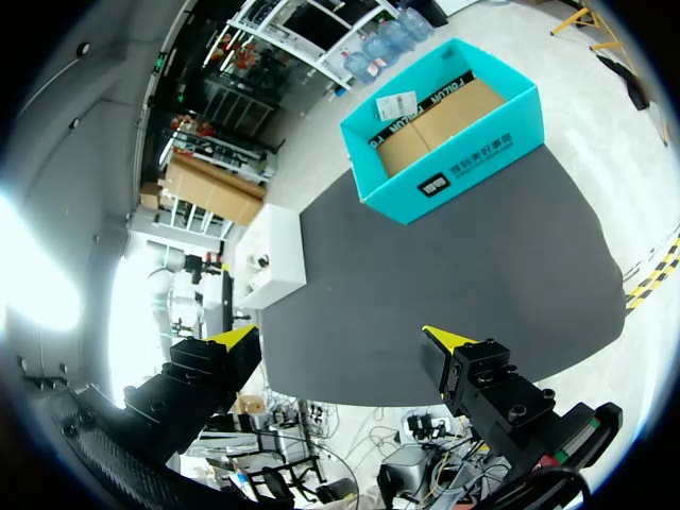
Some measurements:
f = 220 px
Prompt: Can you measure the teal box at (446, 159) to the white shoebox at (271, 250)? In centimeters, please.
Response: 58.6

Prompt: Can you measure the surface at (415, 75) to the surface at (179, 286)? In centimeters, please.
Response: 481.6

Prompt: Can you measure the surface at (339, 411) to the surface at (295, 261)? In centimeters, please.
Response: 142.2

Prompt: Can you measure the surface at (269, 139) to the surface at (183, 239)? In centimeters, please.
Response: 305.2

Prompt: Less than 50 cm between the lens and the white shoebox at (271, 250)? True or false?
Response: false

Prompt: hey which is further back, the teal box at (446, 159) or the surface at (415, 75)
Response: surface at (415, 75)

